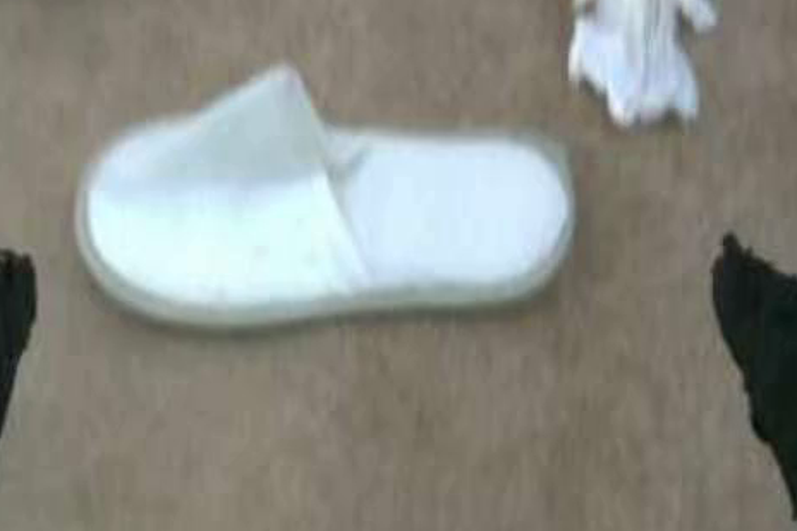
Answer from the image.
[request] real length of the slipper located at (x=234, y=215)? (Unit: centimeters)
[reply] 26.7 cm
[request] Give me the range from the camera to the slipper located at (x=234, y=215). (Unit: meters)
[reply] 0.454 m
